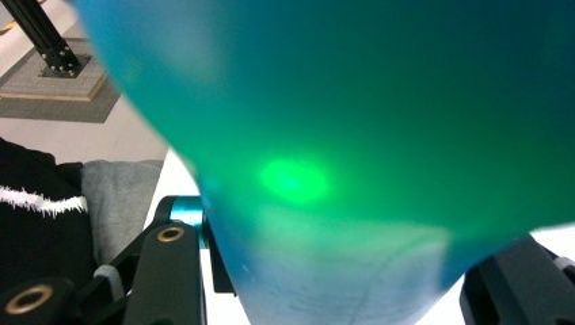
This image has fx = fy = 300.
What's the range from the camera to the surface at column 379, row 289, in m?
approximately 0.067 metres
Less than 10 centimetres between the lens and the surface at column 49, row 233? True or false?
false
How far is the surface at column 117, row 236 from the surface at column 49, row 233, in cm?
approximately 6.1 centimetres
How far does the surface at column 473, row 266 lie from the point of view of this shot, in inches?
approximately 2.8 inches
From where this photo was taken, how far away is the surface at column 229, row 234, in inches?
approximately 2.8 inches
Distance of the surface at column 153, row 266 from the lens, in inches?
approximately 2.5 inches
